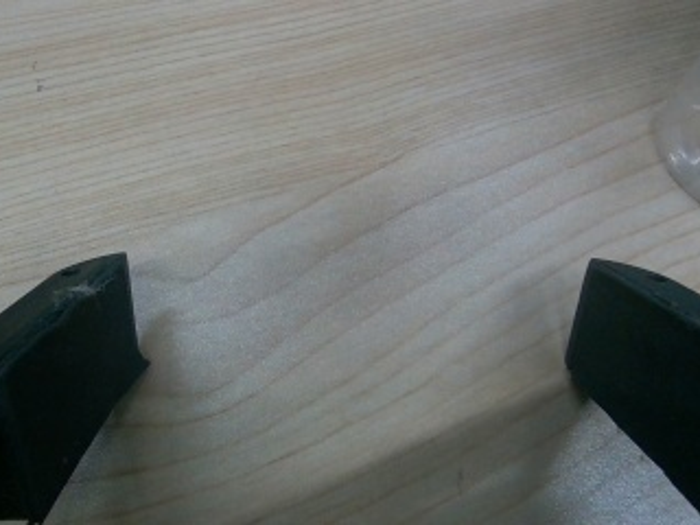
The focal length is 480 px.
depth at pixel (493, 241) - 11.4 cm
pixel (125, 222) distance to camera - 10.9 cm
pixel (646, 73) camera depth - 14.2 cm
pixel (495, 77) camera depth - 13.7 cm
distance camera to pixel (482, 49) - 14.2 cm
